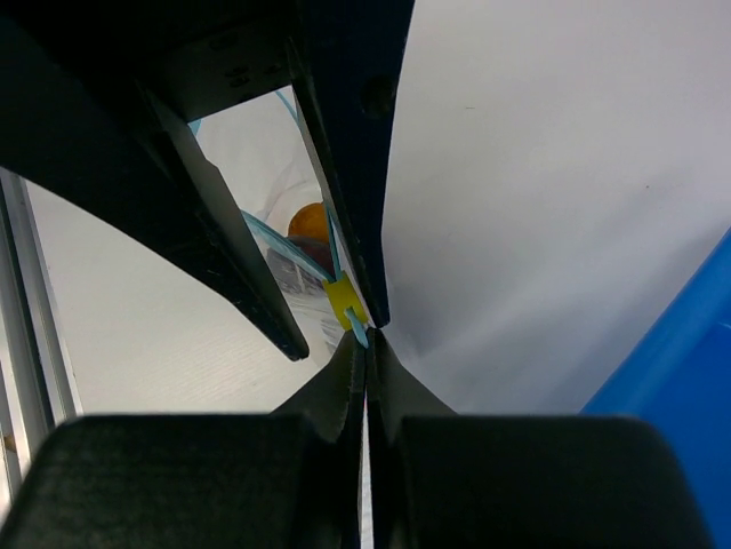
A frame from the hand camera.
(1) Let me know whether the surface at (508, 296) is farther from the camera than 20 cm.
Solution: yes
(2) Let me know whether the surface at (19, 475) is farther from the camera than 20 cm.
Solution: yes
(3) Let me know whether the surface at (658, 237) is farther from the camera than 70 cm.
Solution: no
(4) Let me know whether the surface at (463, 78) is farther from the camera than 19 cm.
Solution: yes
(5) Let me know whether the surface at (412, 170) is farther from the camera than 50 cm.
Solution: no
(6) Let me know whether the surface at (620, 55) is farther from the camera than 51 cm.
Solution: no
